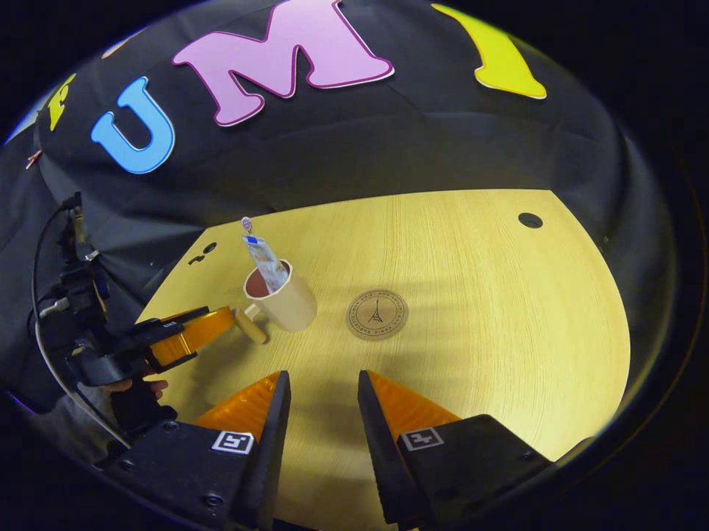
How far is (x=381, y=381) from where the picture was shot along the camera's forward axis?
12.7 centimetres

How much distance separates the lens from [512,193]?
1.425 ft

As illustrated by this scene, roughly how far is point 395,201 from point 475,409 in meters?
0.48

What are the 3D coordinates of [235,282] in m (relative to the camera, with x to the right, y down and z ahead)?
(-0.258, 0.042, 0.468)

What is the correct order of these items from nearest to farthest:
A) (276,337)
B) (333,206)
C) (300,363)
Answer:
(300,363) → (276,337) → (333,206)

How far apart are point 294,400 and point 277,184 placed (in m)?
0.52

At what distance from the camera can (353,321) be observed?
324 mm

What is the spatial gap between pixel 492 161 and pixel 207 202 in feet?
2.47

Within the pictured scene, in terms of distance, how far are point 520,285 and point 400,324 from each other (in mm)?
190

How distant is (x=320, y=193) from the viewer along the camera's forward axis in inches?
21.88

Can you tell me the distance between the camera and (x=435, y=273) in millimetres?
349

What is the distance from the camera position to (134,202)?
534 millimetres

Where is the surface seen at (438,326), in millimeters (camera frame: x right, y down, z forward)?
(110, 87, 284)

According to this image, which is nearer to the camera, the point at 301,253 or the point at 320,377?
the point at 320,377

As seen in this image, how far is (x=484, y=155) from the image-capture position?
390 millimetres

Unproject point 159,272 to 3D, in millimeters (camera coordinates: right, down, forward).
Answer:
(-818, 28, 760)

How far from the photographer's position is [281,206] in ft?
1.98

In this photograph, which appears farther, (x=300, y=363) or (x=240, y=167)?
(x=240, y=167)

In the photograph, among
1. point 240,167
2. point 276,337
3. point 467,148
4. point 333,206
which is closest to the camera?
point 276,337

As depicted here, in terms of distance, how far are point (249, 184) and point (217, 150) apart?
0.14m

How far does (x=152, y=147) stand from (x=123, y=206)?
41.2 cm

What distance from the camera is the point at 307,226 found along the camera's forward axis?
21.43 inches

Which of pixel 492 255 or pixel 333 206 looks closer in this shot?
pixel 492 255
